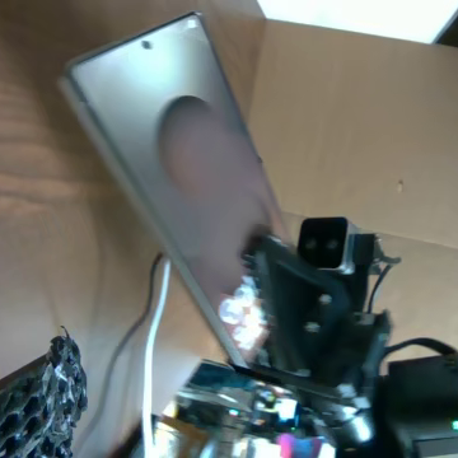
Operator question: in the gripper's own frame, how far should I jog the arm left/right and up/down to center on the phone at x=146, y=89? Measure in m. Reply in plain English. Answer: To line the gripper up with the phone at x=146, y=89 in its own frame, it should move 0.055 m left and 0.050 m up.
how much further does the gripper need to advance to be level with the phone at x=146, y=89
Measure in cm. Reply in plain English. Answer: Ignoring sideways offset, the phone at x=146, y=89 is ahead of the fingertips along the approach axis by 10.4 cm.
